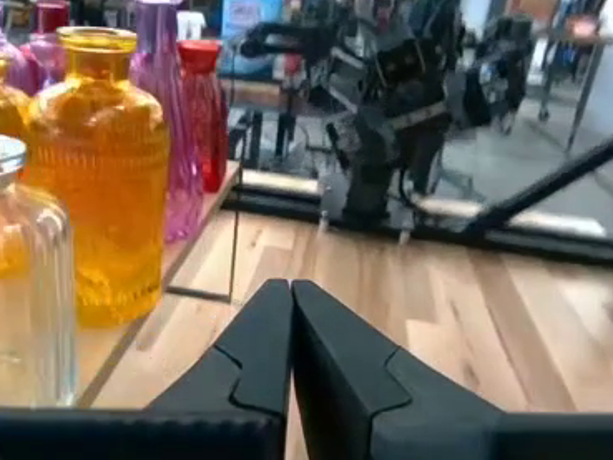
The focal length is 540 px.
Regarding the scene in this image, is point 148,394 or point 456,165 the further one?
point 456,165

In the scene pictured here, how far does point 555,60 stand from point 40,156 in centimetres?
583.4

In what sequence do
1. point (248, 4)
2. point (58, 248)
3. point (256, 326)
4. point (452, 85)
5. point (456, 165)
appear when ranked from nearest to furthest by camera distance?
1. point (256, 326)
2. point (58, 248)
3. point (452, 85)
4. point (248, 4)
5. point (456, 165)

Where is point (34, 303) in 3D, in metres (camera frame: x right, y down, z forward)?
(-0.086, 0.023, 0.162)

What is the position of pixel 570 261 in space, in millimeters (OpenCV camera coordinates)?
(341, 40, 746)

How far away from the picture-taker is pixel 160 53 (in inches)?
11.58

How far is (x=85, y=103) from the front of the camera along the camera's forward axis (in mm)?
209

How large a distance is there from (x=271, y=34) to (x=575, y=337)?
4.738 feet

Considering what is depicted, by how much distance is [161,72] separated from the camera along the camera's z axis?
297mm

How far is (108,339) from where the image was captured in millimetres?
232

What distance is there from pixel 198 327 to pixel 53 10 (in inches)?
11.65

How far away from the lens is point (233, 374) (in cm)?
6.7

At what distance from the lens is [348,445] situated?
69mm

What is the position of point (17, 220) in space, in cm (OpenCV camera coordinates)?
(-8.8, -0.3, 15.4)

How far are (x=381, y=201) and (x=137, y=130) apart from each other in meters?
0.545

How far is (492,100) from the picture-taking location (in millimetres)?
548

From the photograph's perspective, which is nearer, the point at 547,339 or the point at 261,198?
the point at 547,339

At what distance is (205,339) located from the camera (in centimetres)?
48.1

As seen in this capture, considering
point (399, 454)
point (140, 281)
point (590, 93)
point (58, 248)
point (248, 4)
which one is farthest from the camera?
point (590, 93)

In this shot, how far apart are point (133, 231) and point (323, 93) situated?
711 mm

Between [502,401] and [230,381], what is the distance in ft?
1.475

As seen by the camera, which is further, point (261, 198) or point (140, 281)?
point (261, 198)

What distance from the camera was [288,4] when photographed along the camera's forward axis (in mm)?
1863
